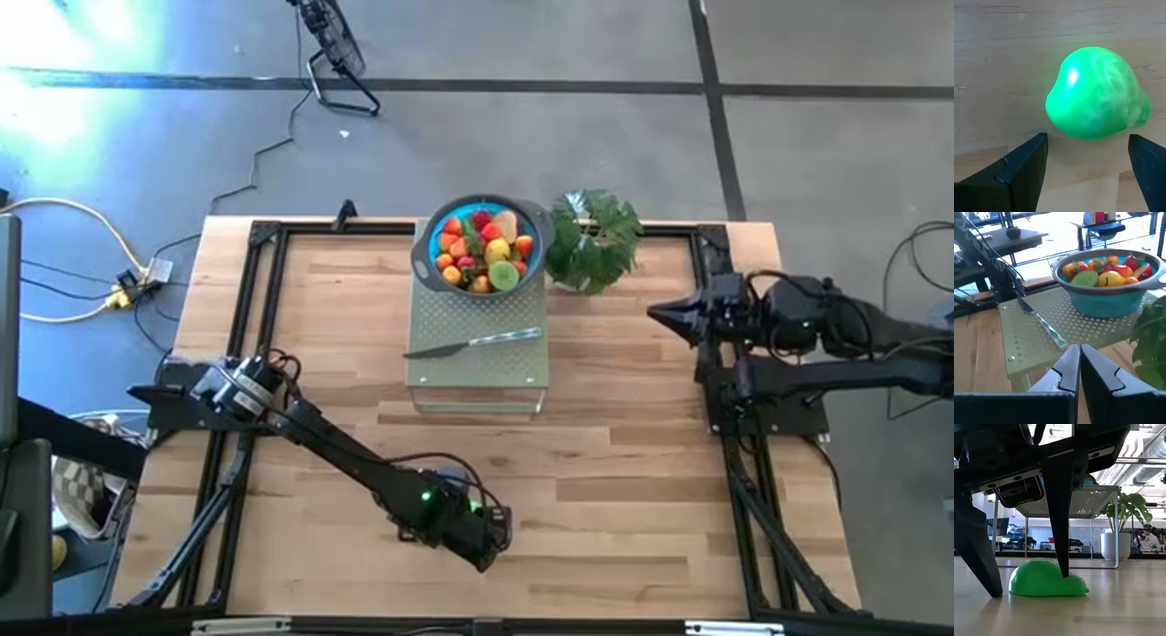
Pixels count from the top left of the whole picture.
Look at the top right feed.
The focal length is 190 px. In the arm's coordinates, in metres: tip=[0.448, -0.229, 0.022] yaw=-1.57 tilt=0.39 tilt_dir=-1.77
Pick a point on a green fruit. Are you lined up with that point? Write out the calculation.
Green fruit: at (1096, 93)
Where the gripper would land: (1082, 138)
Gap right in the image ≈ -0.005 m (measured parallel to the ground, though from here the point appears right of the landing spot)
Gap up in the image ≈ 0.036 m
Image right, in the arm's axes = (cos(yaw), sin(yaw)) = (cos(-1.57), sin(-1.57)) = (0.001, -1.000)
Image up, in the arm's axes = (-sin(yaw), cos(yaw)) = (1.000, 0.001)
Move = gap right * image right + gap up * image up = -0.005 * (0.001, -1.000) + 0.036 * (1.000, 0.001) = (0.036, 0.005) m
New position = tip + move = (0.448, -0.229) + (0.036, 0.005) = (0.484, -0.224) m
Distance to move = sqrt(0.036^2 + 0.005^2) = 0.036 m
Lined up (within 0.02 m)? 0.036 >= 0.02, so no
